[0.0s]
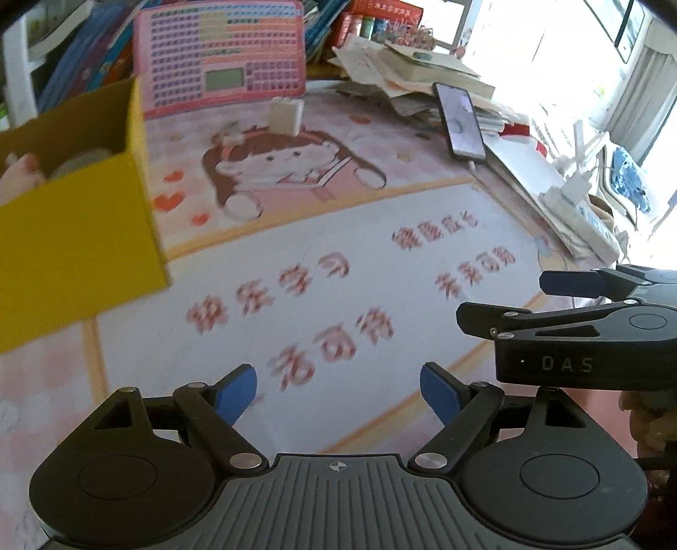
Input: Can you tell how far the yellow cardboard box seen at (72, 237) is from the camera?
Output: approximately 13.6 cm
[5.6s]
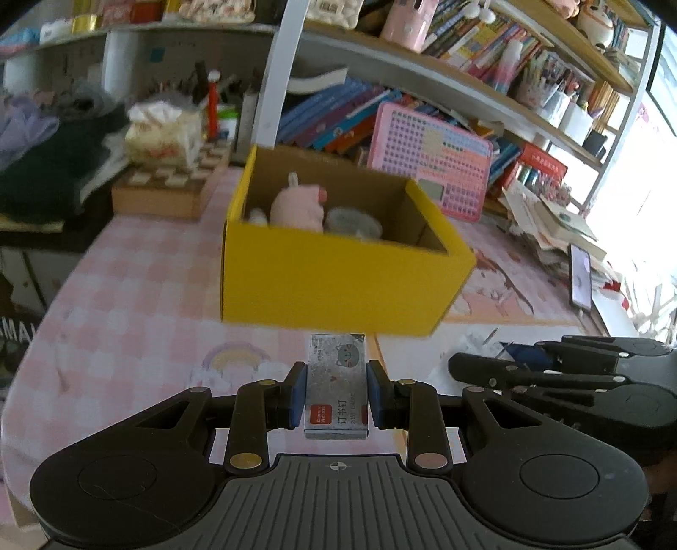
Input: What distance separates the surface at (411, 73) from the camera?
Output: approximately 70.0 cm
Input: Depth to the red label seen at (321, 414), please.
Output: approximately 12.5 cm
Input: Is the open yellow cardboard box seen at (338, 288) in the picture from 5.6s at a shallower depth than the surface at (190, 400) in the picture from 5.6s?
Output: no
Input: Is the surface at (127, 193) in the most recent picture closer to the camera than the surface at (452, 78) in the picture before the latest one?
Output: yes
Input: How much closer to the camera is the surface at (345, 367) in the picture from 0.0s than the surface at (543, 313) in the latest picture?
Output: 29.0 cm
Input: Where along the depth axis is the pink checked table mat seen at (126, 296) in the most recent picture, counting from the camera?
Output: approximately 28.4 cm
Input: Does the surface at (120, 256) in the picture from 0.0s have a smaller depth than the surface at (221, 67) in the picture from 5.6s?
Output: yes
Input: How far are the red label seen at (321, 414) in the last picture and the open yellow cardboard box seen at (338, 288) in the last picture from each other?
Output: approximately 17.5 cm
